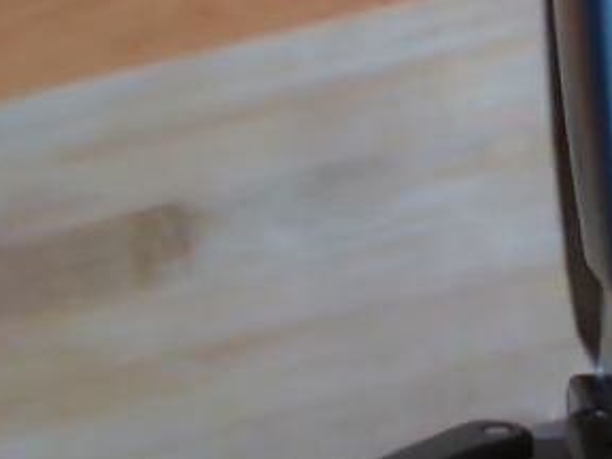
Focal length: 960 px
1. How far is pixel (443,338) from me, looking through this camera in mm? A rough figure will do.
233 millimeters.
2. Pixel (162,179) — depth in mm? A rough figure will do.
250 millimeters.
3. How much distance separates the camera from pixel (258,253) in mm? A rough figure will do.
244 millimeters.
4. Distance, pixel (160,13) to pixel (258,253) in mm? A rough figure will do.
79 millimeters.
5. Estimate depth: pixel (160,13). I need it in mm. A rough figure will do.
275 millimeters.
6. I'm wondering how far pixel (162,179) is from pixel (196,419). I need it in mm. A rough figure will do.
60 millimeters.
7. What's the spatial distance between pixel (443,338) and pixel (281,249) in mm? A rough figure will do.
46 millimeters.
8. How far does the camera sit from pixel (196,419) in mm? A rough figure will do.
242 millimeters.
